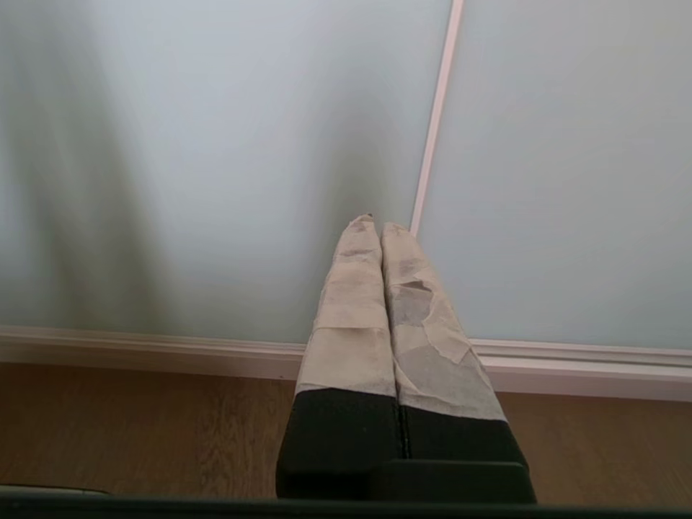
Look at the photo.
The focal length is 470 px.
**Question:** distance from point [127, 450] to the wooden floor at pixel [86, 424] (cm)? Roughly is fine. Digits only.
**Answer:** 10

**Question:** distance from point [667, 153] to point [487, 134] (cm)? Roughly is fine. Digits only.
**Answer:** 25

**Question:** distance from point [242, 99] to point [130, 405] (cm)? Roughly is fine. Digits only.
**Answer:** 59

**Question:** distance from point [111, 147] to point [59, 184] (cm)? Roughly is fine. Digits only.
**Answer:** 11

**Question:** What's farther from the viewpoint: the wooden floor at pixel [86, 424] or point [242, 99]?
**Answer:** wooden floor at pixel [86, 424]

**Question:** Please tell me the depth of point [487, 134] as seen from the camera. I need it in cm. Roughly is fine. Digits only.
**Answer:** 63

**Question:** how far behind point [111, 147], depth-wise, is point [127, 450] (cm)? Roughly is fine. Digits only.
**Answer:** 12

